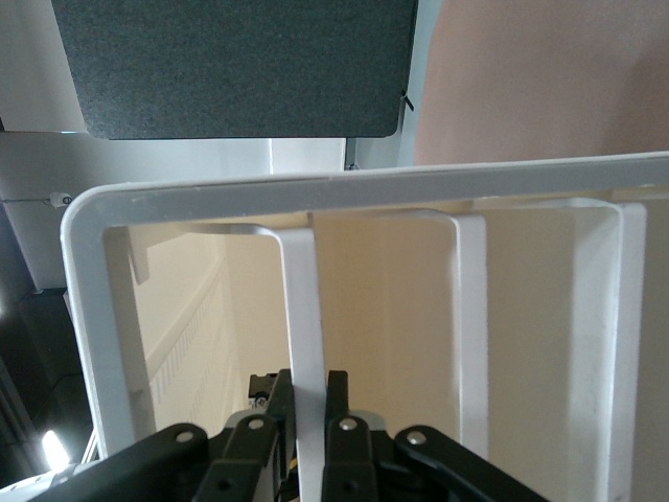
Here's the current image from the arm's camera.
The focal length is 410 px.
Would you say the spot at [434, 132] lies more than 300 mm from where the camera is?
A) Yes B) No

A

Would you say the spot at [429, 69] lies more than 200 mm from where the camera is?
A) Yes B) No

A

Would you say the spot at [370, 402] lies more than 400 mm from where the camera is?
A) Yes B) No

B

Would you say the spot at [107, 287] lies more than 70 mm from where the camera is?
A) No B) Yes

B

